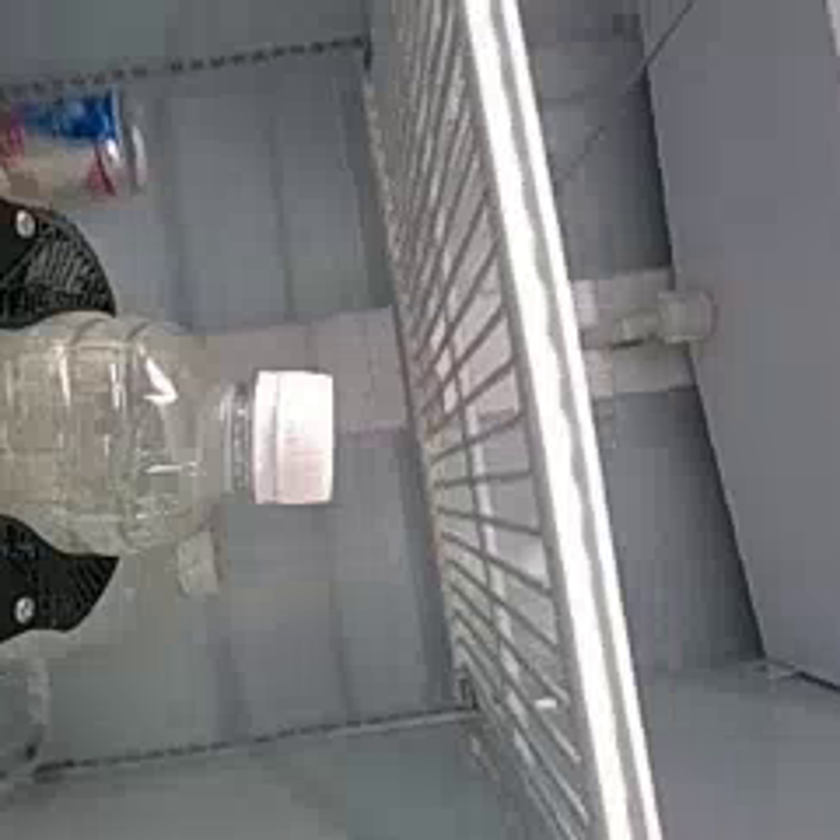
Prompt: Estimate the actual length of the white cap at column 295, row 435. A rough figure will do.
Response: about 3 centimetres

